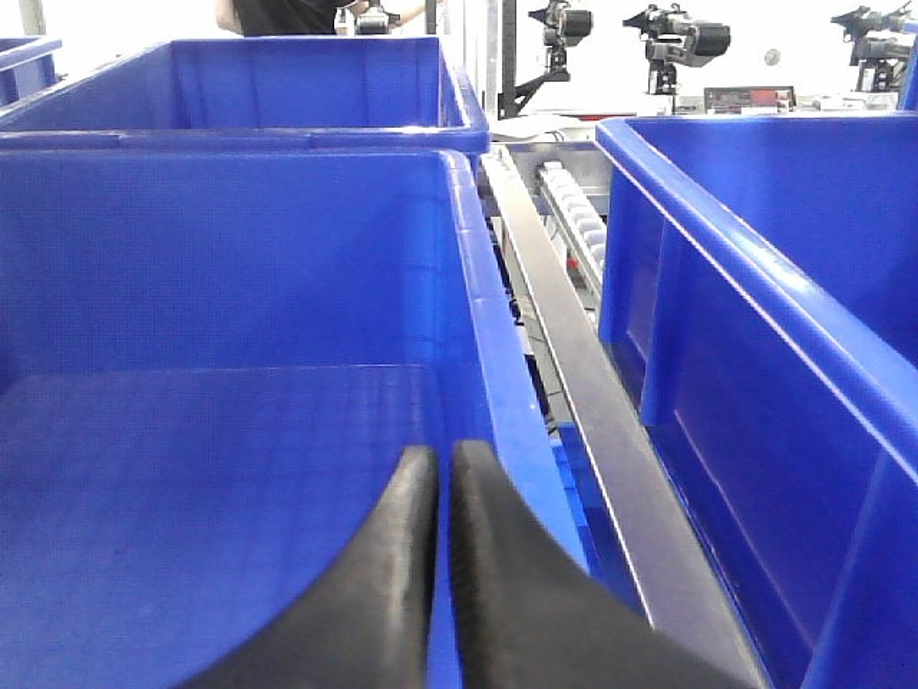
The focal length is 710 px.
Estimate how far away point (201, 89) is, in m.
0.861
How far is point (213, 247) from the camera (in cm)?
46.5
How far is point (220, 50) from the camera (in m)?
0.850
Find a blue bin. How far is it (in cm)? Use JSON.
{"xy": [805, 452], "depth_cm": 27.6}
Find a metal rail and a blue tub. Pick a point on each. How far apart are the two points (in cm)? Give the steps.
Metal rail: pixel (686, 603), depth ≈ 31.4 cm
Blue tub: pixel (301, 92), depth ≈ 87.5 cm
Difference in the image plane ≈ 48.8 cm
Depth difference = 87.5 − 31.4 = 56.1 cm
Straight-line distance = √(difference in the image plane² + depth difference²) = √(48.8² + 56.1²) = 74.4 cm
